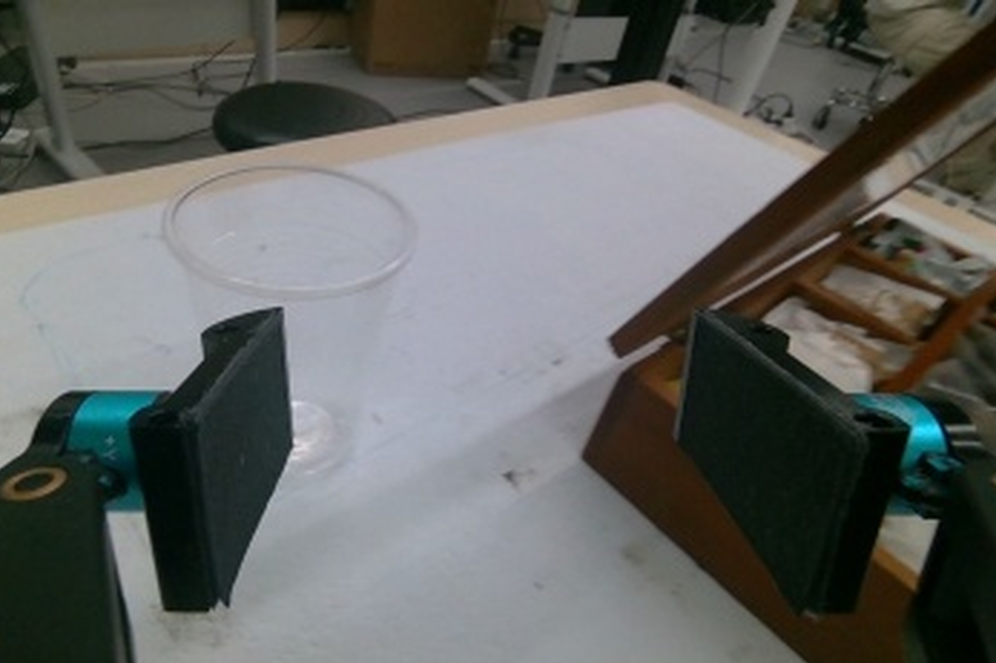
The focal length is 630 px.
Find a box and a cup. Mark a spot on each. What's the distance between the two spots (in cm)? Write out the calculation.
Box: at (414, 35), depth ≈ 246.3 cm
Cup: at (288, 236), depth ≈ 20.8 cm
Gap across the image ≈ 118.9 cm
Depth gap = 246.3 - 20.8 = 225.5 cm
Straight-line distance = sqrt(gap across the image^2 + depth gap^2) = sqrt(118.9^2 + 225.5^2) = 254.9 cm
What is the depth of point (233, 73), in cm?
228.3
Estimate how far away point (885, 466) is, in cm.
6.9
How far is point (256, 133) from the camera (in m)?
0.952
